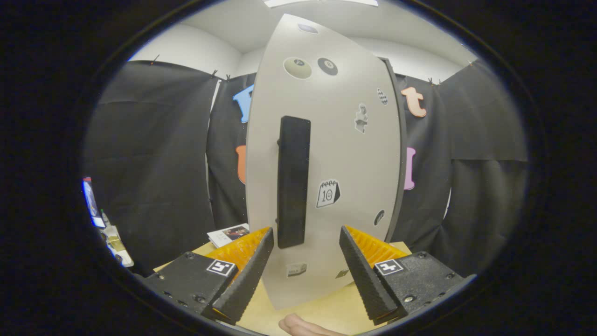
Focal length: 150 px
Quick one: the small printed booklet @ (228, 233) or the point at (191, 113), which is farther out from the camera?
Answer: the point at (191, 113)
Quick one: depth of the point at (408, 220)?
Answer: 72.3 cm
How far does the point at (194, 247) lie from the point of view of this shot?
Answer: 71.9 cm
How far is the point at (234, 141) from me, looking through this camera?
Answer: 91.2 cm
